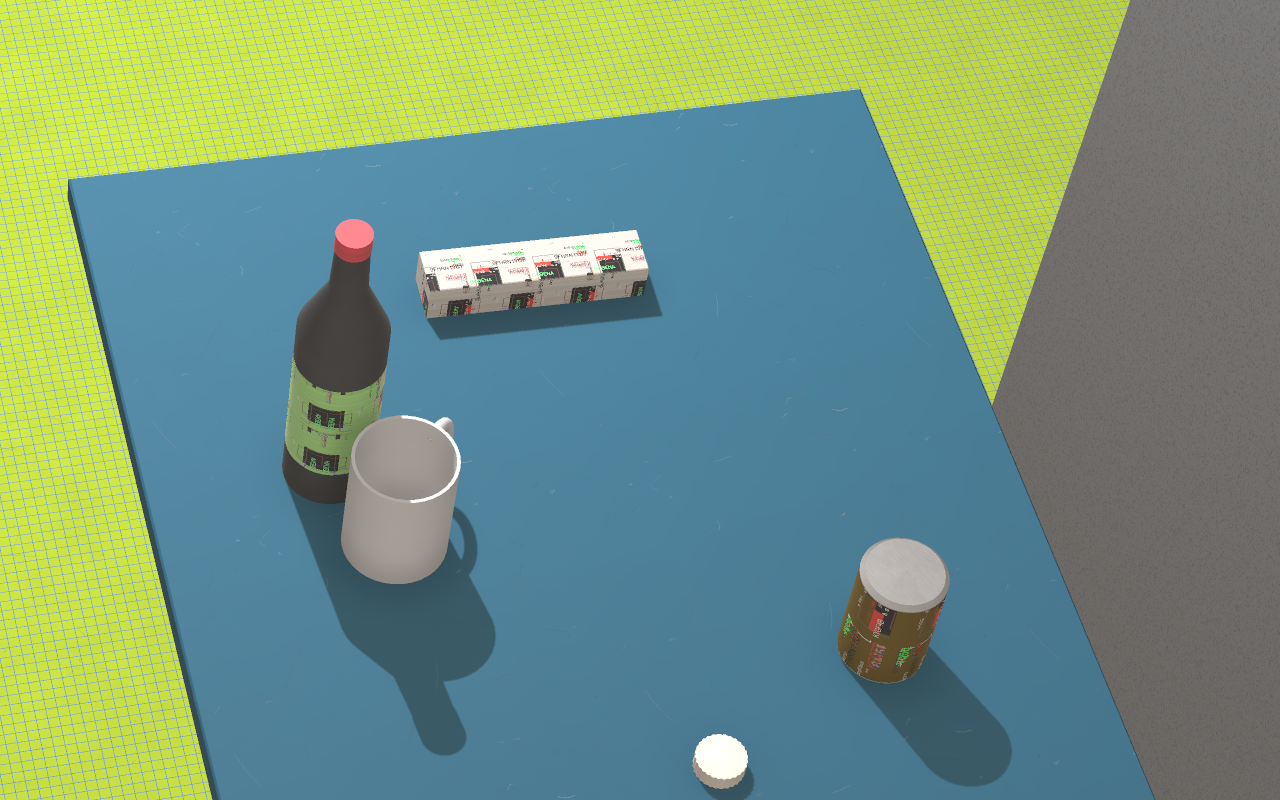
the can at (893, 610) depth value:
2.95 m
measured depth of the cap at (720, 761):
2.95 m
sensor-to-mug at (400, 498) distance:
3.08 m
